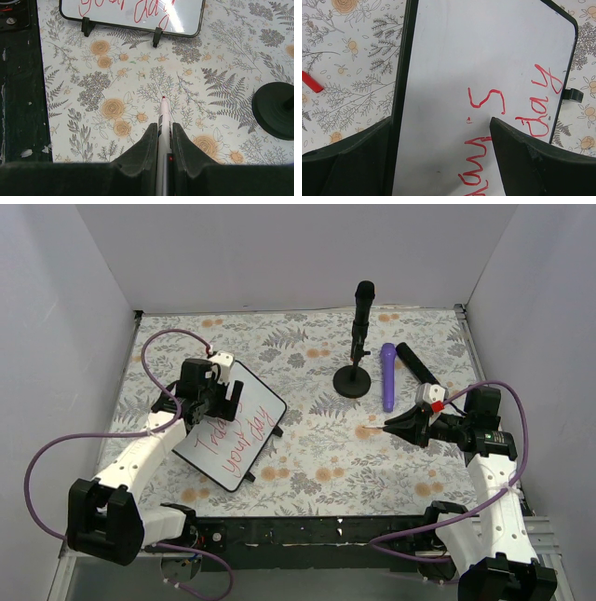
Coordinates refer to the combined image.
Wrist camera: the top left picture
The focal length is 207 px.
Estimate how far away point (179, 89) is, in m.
0.392
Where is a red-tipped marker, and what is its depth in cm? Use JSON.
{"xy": [163, 111], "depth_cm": 17.0}
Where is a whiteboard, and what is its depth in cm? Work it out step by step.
Pixel: (183, 5)
Edge pixels: (59, 10), (203, 10)
Apparent size = 203 - 59 = 144 px
Physical size ≈ 29.9 cm
Distance = focal length * physical size / apparent size = 207 * 29.9 / 144 = 43.0 cm
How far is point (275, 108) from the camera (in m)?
0.367
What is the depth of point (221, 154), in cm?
33.9
